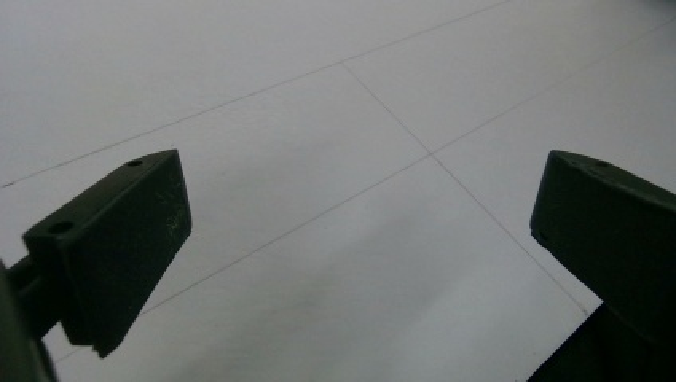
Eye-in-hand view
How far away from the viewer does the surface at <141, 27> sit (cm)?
23.7 cm
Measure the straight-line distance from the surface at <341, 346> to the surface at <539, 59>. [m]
0.251 m
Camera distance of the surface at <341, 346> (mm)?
141 mm
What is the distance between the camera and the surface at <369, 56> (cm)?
24.4 cm
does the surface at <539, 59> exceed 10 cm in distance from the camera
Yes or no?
Yes
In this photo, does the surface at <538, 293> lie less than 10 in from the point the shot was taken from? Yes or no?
Yes
